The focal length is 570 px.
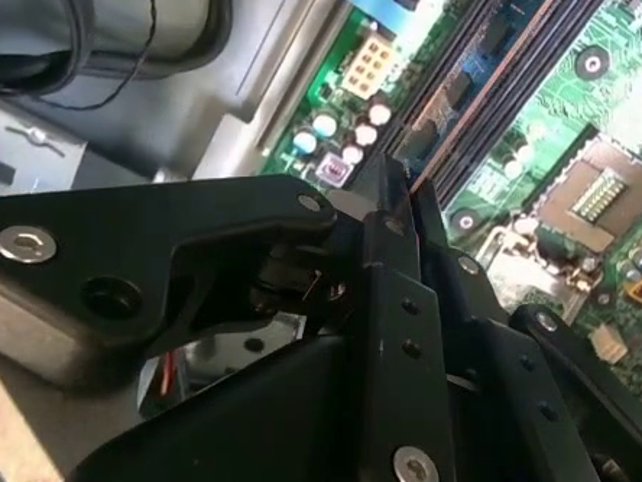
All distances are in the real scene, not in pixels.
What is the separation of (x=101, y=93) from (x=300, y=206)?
0.481ft

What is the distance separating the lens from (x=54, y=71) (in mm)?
193

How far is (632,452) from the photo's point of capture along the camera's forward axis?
3.48 inches

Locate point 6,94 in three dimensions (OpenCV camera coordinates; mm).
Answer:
(-90, -42, 170)

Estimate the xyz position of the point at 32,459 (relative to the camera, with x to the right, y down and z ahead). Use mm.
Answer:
(-30, 23, 65)

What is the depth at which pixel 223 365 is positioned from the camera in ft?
0.958

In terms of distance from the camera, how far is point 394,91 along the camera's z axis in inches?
7.57

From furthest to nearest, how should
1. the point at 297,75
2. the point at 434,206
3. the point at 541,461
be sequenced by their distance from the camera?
the point at 297,75 → the point at 434,206 → the point at 541,461

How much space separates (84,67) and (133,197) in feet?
0.442

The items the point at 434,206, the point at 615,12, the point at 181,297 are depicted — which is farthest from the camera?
the point at 615,12

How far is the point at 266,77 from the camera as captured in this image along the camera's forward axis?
21.5 cm

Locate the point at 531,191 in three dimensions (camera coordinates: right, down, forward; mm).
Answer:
(82, -19, 215)

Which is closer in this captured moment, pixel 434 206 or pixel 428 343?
pixel 428 343

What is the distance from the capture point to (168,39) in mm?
212

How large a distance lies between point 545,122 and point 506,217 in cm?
4.2

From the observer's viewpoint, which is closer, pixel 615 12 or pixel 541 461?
pixel 541 461

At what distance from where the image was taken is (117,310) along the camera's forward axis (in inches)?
2.86

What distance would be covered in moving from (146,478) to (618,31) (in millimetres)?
193

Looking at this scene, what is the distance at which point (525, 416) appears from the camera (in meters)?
0.077

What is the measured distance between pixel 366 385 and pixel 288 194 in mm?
49

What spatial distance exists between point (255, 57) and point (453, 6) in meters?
0.075

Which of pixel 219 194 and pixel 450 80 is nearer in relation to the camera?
pixel 219 194

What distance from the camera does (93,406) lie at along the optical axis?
2.76 inches
